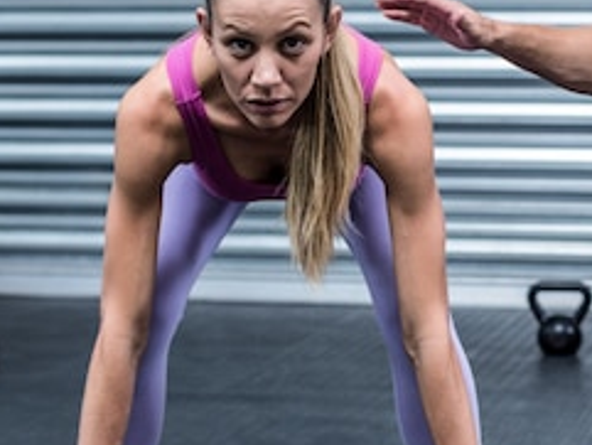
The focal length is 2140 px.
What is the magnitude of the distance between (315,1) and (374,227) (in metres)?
0.43

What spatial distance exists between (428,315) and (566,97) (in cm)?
367

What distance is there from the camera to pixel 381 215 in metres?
2.76

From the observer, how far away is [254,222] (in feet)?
20.9

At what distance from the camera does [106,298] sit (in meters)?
2.60

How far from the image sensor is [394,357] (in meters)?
2.75

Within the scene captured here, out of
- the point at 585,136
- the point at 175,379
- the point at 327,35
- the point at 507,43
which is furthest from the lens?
the point at 585,136

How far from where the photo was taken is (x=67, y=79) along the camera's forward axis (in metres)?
6.49

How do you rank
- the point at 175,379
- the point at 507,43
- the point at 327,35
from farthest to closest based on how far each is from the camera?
the point at 175,379, the point at 507,43, the point at 327,35

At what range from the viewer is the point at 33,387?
4.82m

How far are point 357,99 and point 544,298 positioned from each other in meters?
3.71

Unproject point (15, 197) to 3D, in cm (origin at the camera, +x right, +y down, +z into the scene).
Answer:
(-84, -7, 654)

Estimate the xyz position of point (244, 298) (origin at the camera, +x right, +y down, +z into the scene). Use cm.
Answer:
(-15, 22, 634)

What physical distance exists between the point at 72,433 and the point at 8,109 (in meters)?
2.44

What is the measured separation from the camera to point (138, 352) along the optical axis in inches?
103

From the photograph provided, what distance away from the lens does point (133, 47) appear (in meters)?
6.45

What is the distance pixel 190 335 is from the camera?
5.63 m

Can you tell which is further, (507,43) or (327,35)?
(507,43)

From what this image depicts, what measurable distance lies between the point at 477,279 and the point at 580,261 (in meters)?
0.30

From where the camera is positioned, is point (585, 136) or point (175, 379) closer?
point (175, 379)

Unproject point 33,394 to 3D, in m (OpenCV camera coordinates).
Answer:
(-0.57, 0.37, 4.72)

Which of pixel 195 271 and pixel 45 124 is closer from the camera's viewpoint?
pixel 195 271

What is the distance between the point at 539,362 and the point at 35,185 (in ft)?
6.65
